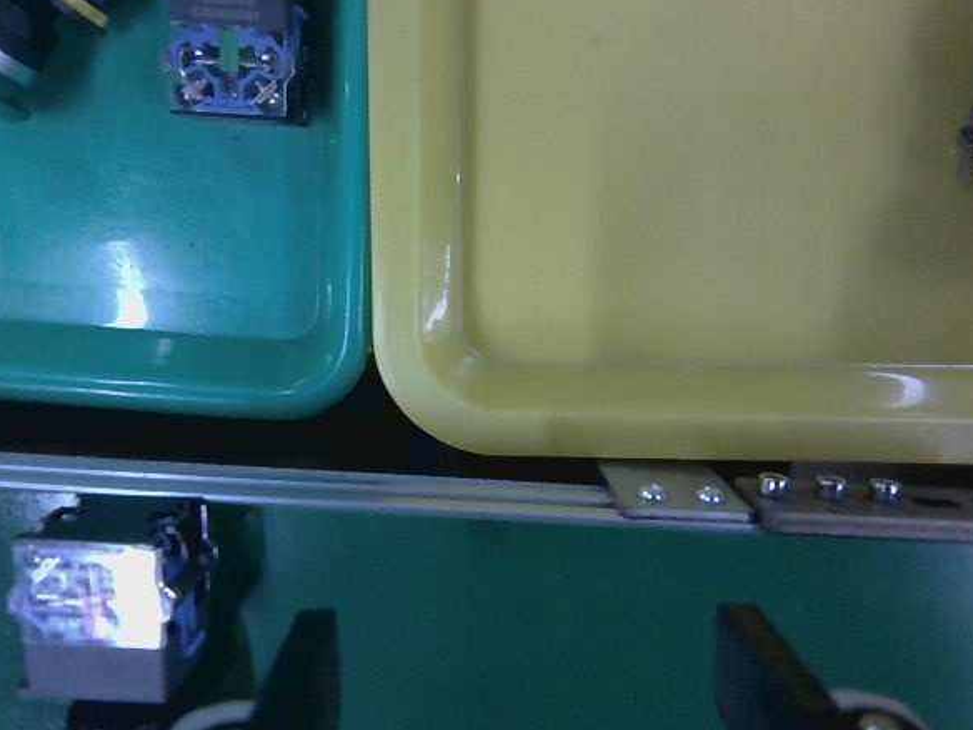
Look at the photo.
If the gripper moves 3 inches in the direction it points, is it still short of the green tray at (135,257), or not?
yes
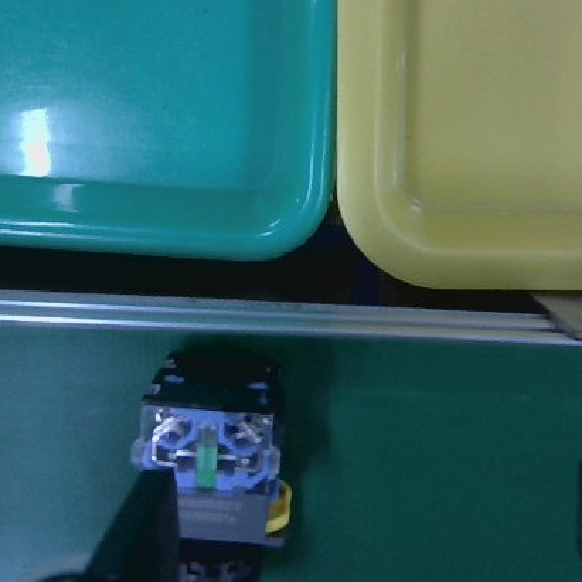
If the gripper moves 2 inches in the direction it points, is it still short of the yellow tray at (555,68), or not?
yes
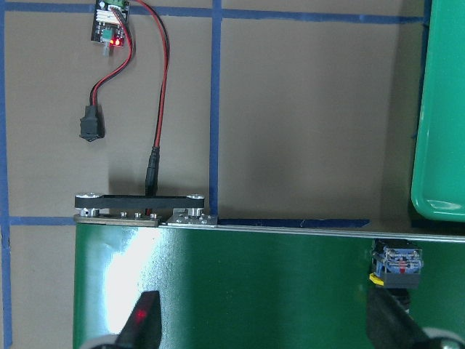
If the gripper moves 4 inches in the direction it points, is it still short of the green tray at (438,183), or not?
yes
